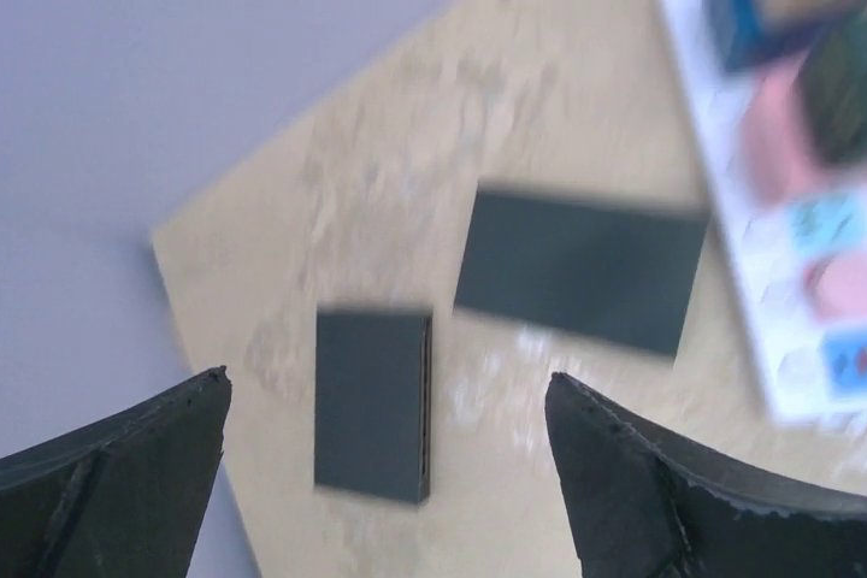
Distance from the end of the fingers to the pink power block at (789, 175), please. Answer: 23.7 cm.
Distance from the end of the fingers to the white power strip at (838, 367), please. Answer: 29.0 cm.
